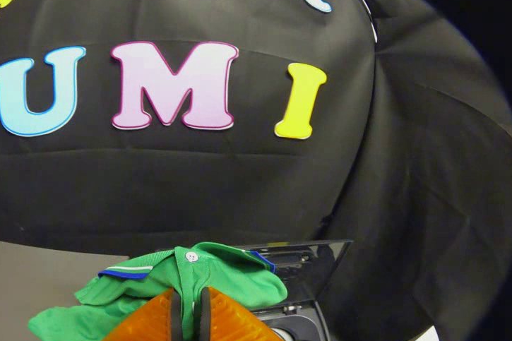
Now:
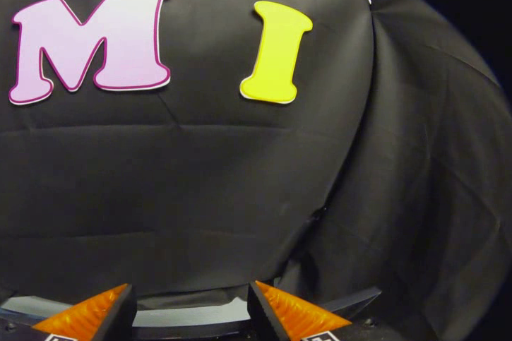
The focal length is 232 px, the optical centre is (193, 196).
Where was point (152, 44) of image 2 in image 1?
[223, 97]
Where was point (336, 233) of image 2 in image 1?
[340, 233]
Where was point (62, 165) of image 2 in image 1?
[149, 177]
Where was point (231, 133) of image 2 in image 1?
[268, 160]
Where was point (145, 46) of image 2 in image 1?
[218, 98]
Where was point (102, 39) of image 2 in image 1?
[189, 89]
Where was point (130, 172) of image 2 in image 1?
[199, 185]
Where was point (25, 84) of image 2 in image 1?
[128, 113]
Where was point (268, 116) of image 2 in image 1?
[292, 147]
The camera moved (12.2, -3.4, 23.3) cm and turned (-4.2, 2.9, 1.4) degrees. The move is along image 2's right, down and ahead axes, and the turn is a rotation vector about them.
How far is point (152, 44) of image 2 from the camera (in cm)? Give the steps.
In image 1: (223, 97)
Lens distortion: too large to triangulate
Depth ≈ 34.9 cm
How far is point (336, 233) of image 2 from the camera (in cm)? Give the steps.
In image 1: (340, 233)
Lens distortion: too large to triangulate
Depth ≈ 67.0 cm
